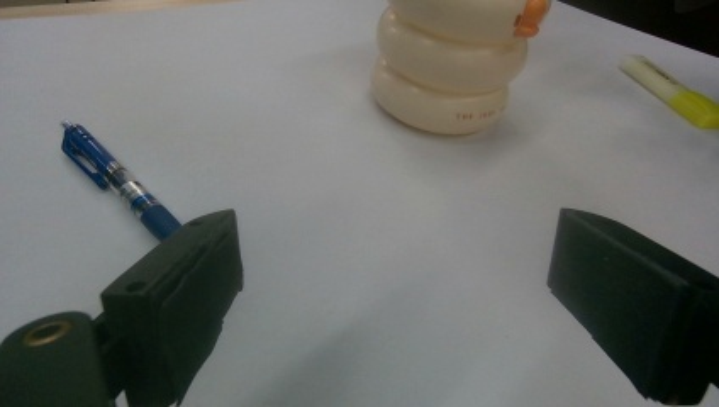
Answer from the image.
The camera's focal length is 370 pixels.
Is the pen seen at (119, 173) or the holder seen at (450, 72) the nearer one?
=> the pen
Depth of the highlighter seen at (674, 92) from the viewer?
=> around 339mm
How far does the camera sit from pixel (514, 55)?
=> around 223mm
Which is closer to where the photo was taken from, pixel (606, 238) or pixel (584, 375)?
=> pixel (606, 238)
